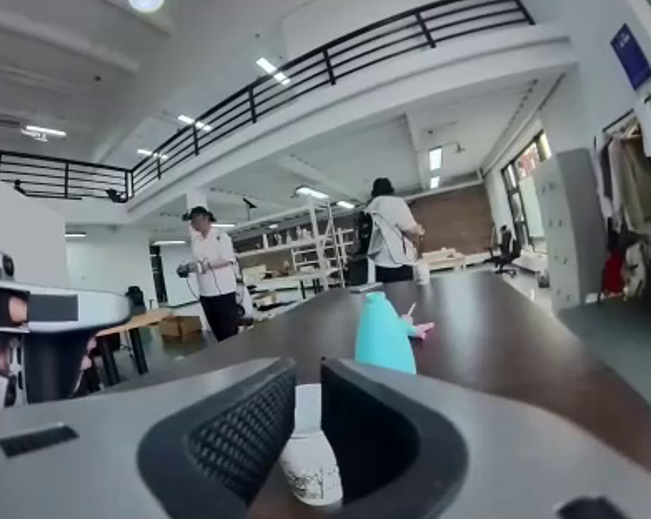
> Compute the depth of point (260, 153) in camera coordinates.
Approx. 3.1 meters
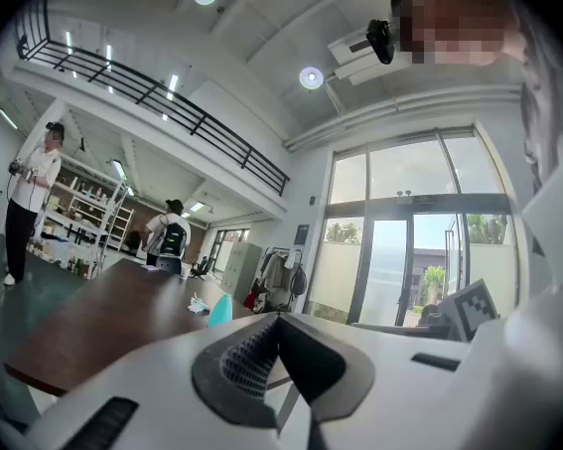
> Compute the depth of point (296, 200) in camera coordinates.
Approx. 3.7 meters
